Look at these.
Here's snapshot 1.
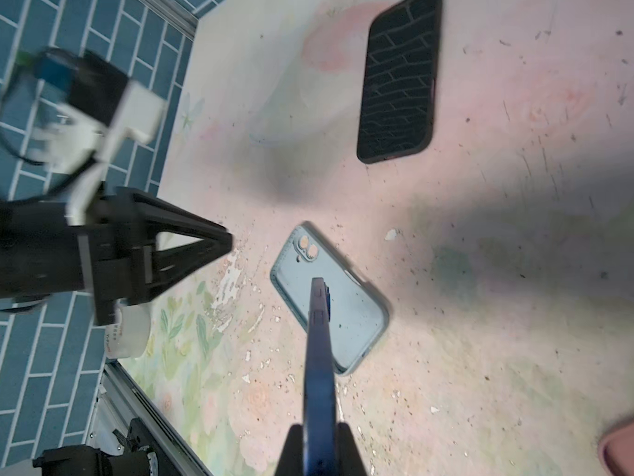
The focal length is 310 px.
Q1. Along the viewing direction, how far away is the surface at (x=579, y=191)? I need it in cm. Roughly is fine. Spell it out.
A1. twenty centimetres

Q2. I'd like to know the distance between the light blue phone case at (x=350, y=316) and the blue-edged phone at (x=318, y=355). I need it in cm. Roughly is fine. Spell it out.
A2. twenty-two centimetres

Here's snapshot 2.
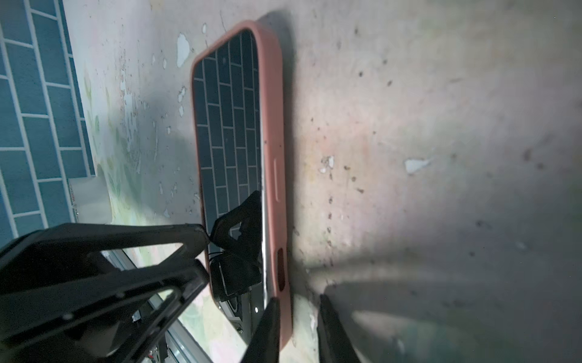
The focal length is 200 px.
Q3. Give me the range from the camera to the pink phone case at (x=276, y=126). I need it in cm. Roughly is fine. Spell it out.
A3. nine centimetres

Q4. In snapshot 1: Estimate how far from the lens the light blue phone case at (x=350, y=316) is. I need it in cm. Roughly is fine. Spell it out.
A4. twenty-nine centimetres

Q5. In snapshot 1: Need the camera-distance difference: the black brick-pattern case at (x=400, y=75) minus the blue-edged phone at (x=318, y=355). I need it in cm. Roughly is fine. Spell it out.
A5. twenty-three centimetres

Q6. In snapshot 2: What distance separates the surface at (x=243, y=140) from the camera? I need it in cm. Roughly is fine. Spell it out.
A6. eleven centimetres

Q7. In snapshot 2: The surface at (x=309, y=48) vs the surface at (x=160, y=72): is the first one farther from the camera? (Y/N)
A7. N

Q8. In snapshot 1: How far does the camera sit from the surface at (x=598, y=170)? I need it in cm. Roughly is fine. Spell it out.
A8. twenty centimetres

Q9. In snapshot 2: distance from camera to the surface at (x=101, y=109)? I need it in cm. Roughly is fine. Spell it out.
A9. thirty-two centimetres

